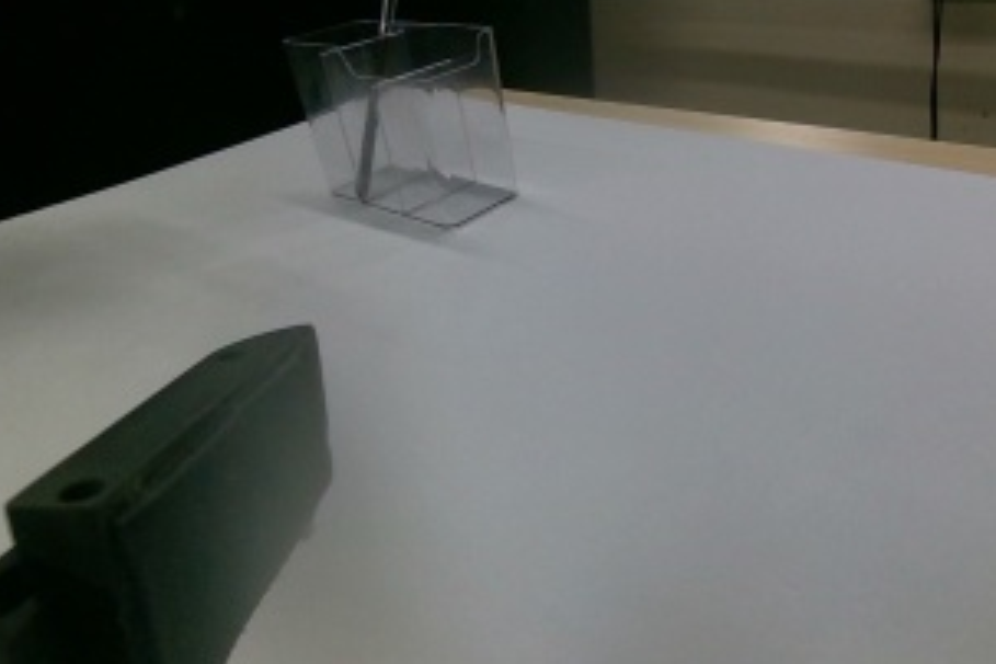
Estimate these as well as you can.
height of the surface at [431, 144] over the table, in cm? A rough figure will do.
5 cm.

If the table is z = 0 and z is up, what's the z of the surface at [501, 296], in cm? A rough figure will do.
0 cm.

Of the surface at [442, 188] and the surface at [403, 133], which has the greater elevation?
The surface at [403, 133].

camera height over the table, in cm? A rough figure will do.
17 cm.

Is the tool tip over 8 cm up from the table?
Yes.

